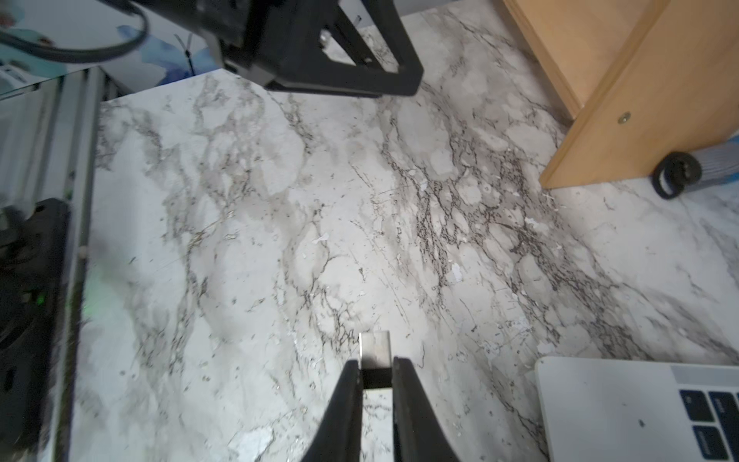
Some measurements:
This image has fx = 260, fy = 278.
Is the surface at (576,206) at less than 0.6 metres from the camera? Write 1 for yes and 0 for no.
1

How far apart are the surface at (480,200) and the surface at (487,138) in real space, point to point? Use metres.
0.076 metres

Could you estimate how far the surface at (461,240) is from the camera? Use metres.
0.235 metres

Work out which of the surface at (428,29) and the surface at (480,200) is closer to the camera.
the surface at (480,200)

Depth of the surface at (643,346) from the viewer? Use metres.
0.195 metres

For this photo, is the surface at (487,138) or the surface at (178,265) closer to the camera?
the surface at (178,265)

